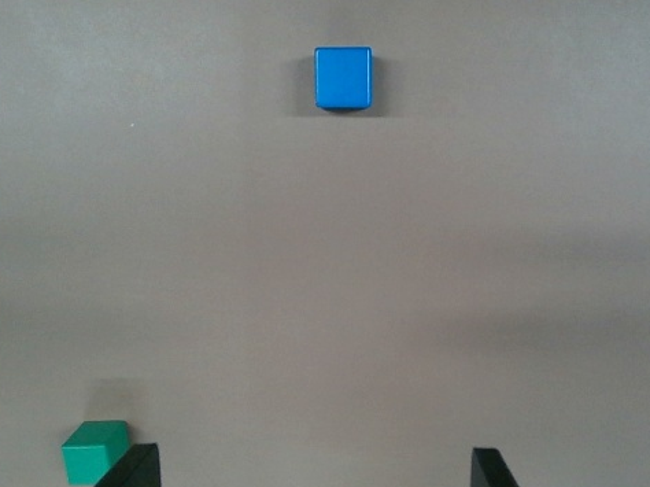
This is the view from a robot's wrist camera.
The distance between the lens and the blue cube is 459 mm.
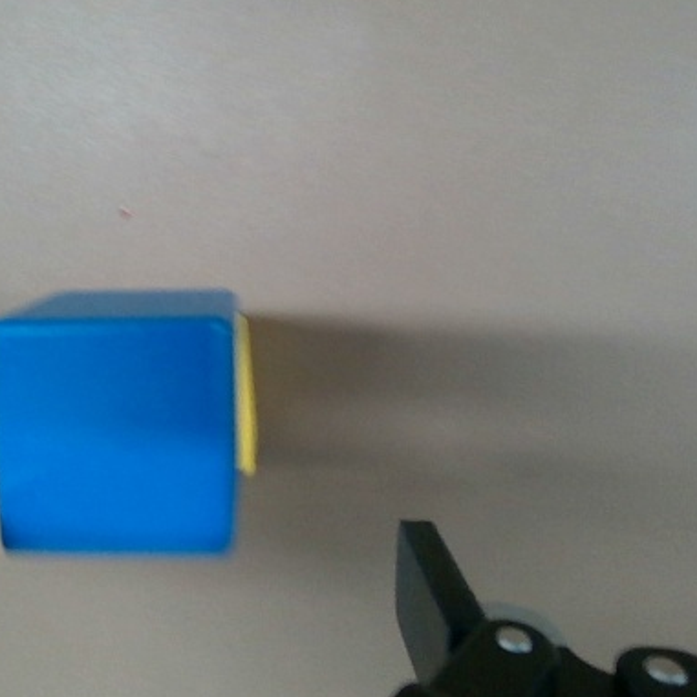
The distance between the lens and the blue block at 116,423 is 143 mm.
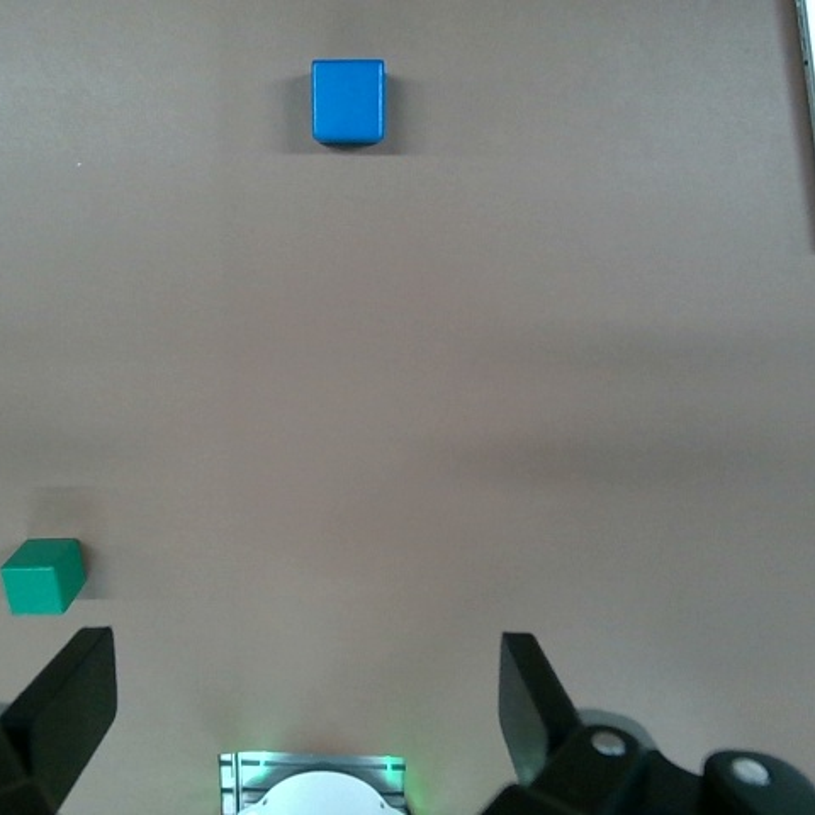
The distance between the lens and the blue cube is 442 mm.
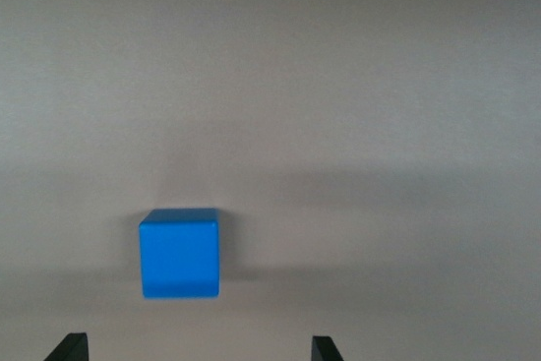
The distance between the lens and the blue block is 237 mm.
